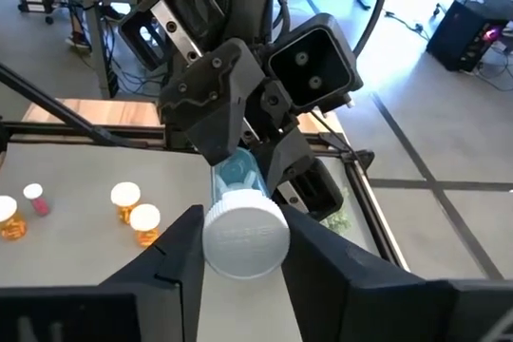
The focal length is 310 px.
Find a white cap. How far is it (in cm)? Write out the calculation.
Pixel: (246, 232)
Edges: (246, 189), (246, 278)
Span in the image = 278 − 189 = 89 px
True span ≈ 2.7 cm
Depth = focal length × true span ÷ span in the image = 310 × 2.7 ÷ 89 = 9.4 cm
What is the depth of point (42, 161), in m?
0.62
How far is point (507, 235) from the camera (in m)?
1.64
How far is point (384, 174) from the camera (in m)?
1.87
